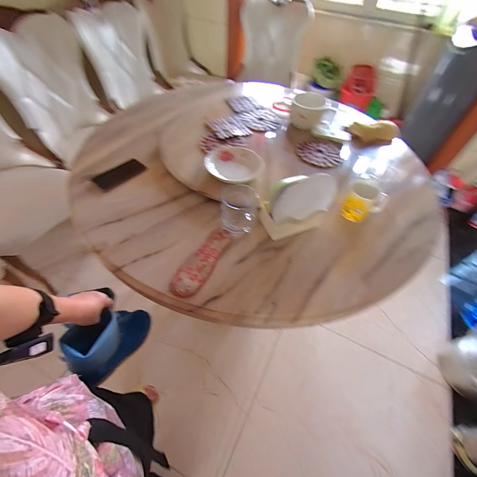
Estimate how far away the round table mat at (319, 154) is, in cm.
88.9
